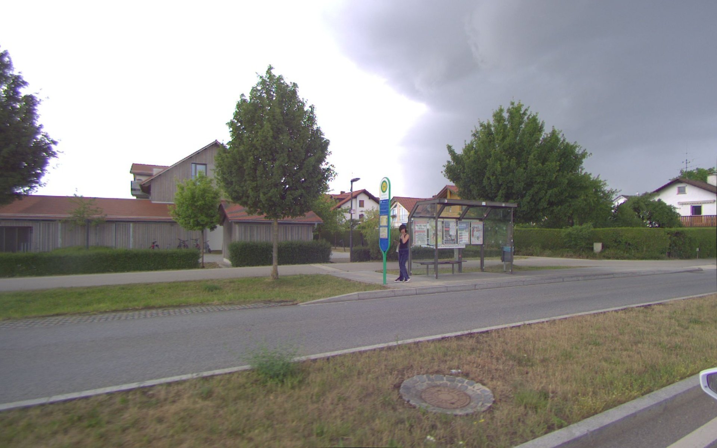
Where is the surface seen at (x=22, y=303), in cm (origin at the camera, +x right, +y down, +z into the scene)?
(-802, 175, 872)

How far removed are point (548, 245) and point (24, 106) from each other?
3069 cm

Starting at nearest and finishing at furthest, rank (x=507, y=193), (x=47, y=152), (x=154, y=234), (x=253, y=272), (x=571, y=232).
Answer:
(x=47, y=152) < (x=253, y=272) < (x=507, y=193) < (x=571, y=232) < (x=154, y=234)

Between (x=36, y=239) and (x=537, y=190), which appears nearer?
(x=537, y=190)

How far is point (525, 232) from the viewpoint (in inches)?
1186

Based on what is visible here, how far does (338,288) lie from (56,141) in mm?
8235

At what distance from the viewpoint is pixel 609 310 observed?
21.6ft

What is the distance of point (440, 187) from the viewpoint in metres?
49.5

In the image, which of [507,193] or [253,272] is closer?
[253,272]

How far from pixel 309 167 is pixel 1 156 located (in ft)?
23.3

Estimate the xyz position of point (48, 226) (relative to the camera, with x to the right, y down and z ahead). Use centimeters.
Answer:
(-2223, -4, 2617)

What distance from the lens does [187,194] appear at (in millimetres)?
18639

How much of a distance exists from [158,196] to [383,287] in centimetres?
3053

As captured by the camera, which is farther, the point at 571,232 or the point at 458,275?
the point at 571,232

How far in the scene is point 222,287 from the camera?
11016 mm

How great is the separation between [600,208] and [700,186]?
87.9 feet

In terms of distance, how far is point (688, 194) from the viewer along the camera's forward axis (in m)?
44.3

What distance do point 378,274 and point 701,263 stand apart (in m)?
19.2

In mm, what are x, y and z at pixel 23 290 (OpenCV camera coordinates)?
(-9042, 1634, 9853)

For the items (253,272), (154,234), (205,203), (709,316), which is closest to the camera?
(709,316)

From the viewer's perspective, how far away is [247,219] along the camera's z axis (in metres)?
18.9

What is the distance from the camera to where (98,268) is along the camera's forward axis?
1455cm

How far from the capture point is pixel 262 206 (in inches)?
453
